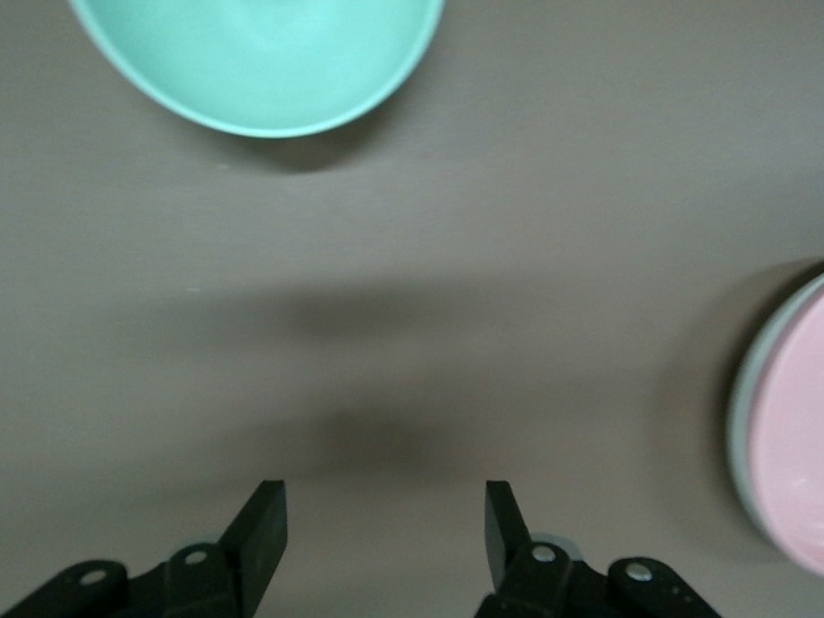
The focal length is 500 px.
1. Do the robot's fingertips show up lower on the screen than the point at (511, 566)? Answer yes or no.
No.
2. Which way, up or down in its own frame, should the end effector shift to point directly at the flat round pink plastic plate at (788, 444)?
Down.
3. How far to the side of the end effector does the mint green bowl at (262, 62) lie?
Left 6.0 centimetres.
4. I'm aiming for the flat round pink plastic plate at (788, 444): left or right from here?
Right.
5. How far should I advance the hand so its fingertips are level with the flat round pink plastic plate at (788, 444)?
14.0 centimetres.
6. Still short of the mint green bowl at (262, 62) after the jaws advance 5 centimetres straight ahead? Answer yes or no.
Yes.
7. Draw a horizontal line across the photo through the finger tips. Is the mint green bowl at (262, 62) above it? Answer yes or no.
Yes.
